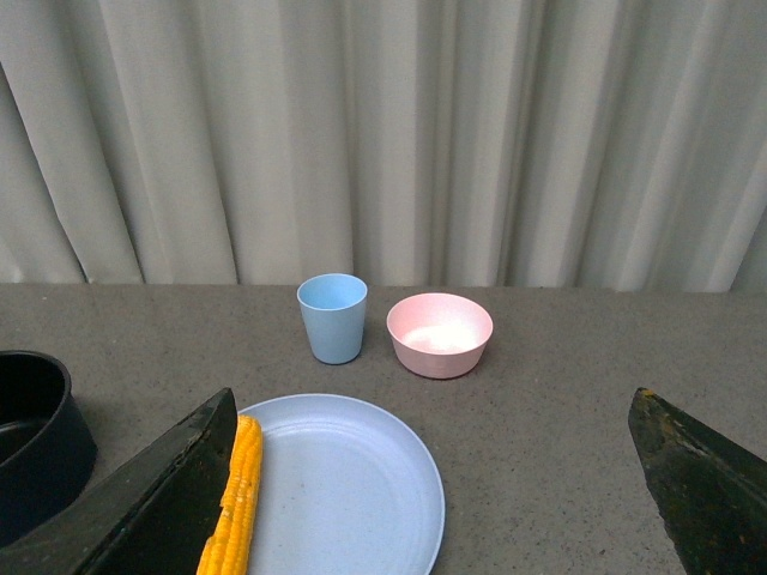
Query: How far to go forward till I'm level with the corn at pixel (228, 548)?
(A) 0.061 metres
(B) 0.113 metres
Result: (B)
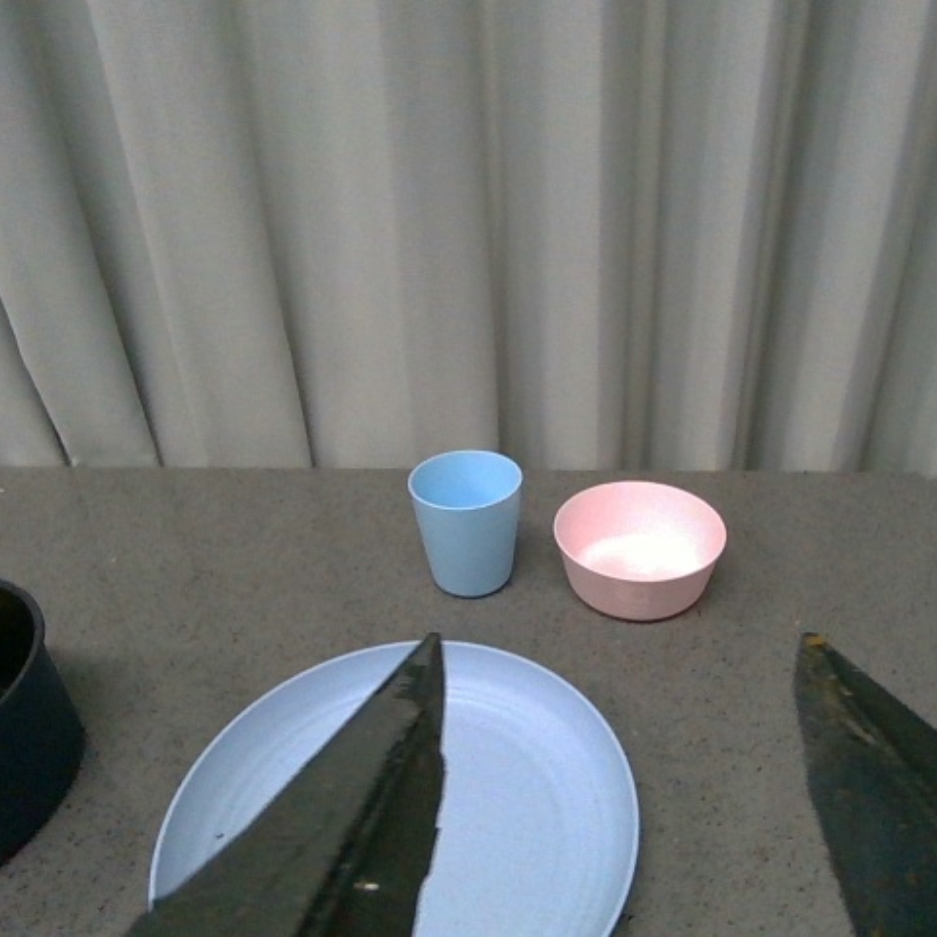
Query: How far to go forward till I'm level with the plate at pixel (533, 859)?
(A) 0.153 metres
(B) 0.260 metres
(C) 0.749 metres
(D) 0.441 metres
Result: (A)
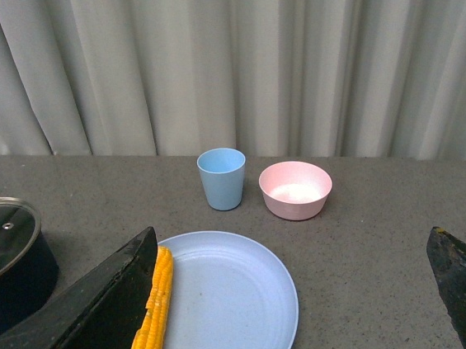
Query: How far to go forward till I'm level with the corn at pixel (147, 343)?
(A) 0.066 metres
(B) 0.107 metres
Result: (B)
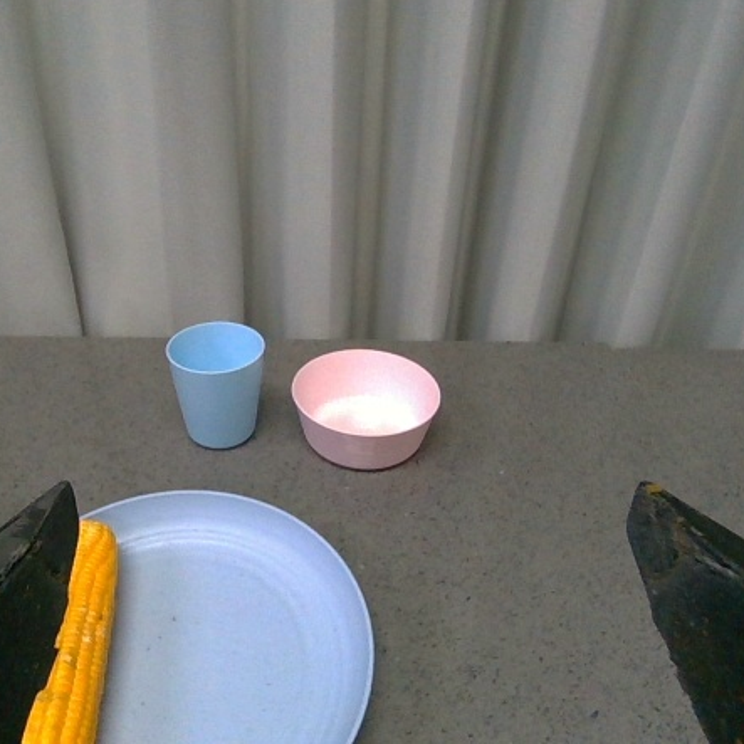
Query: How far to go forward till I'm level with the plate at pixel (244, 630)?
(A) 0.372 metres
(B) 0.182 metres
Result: (B)
